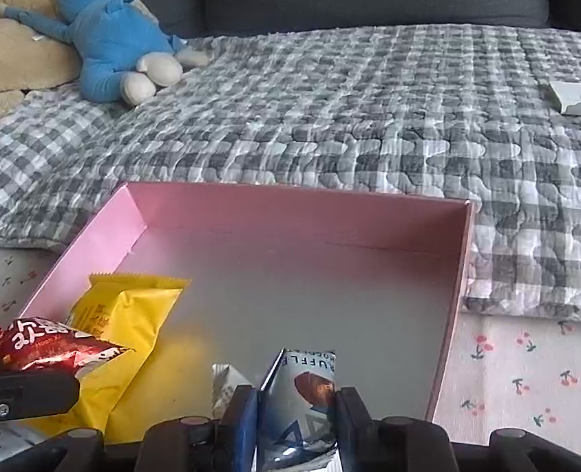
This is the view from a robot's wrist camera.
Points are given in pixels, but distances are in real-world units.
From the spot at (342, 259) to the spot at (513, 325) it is 12 centimetres.
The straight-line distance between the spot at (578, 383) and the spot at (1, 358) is 29 centimetres.
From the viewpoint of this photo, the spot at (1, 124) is 58 centimetres away.
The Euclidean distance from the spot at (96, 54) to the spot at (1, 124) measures 18 centimetres.
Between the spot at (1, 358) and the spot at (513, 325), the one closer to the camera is the spot at (1, 358).
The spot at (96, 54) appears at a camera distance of 69 centimetres.
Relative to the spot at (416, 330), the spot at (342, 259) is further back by 5 centimetres.
